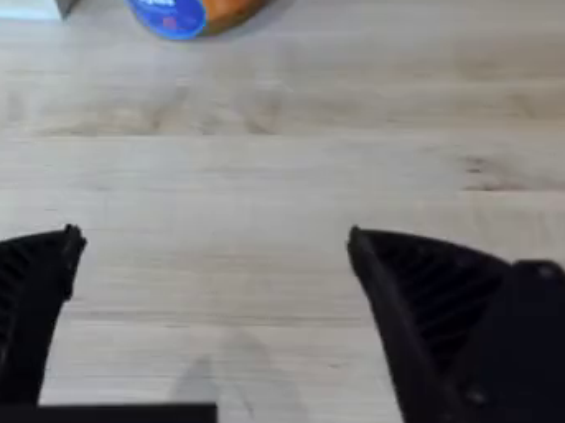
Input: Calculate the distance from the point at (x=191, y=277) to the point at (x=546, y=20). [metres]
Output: 0.334 metres
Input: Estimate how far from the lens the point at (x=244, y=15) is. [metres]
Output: 0.473 metres
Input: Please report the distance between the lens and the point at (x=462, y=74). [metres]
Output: 0.453 metres
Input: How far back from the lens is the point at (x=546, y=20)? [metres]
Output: 0.479 metres
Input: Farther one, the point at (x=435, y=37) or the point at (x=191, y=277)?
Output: the point at (x=435, y=37)
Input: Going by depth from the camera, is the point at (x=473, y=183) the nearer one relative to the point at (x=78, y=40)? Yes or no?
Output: yes
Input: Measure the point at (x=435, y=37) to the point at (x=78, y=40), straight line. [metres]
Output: 0.282 metres
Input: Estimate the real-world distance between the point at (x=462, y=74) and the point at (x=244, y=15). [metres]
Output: 0.170 metres
